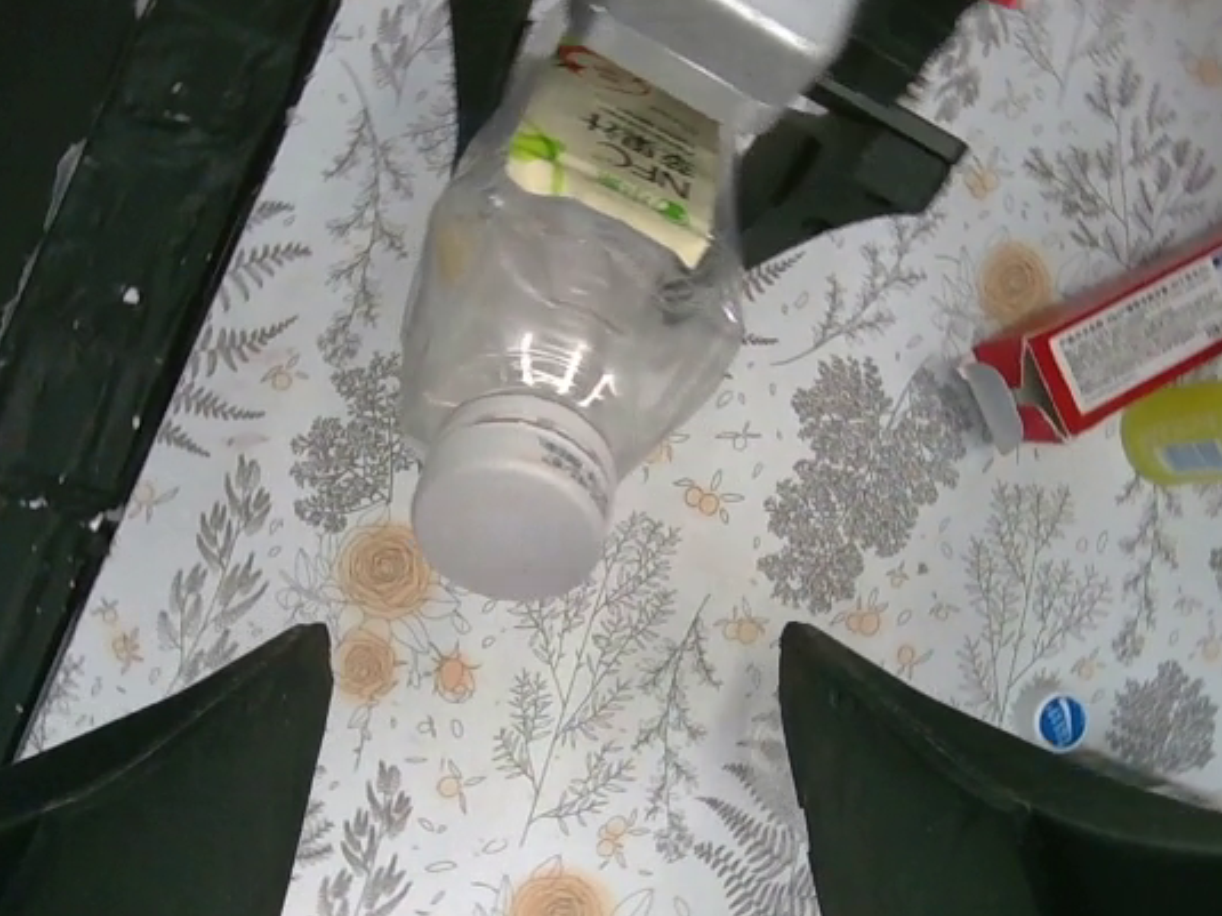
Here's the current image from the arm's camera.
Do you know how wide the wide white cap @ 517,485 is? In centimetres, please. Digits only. 4
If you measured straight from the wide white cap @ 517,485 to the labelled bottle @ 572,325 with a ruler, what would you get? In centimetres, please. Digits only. 4
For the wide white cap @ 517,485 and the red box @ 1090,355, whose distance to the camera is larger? red box
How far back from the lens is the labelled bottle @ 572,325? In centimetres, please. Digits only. 18
